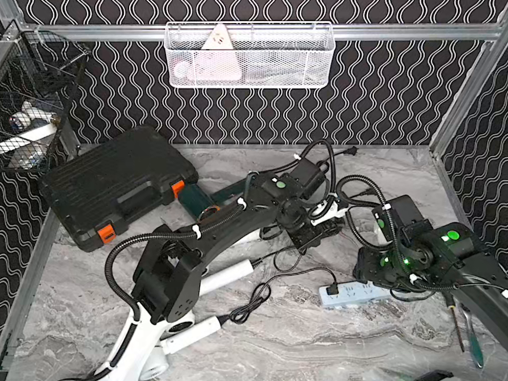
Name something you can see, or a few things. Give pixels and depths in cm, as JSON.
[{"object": "black wire basket", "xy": [15, 122], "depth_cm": 85.2}, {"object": "white items in basket", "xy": [36, 128], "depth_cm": 77.9}, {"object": "black plastic tool case", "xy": [97, 192], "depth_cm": 102.9}, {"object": "pink triangular card", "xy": [217, 57], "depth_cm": 93.3}]
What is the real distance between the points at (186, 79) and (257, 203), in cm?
43.7
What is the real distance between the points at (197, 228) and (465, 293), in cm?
37.0
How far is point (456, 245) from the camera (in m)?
0.525
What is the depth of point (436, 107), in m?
1.150
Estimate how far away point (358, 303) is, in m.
0.909
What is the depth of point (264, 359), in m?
0.833
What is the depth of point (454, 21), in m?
0.949
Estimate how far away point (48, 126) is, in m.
0.790
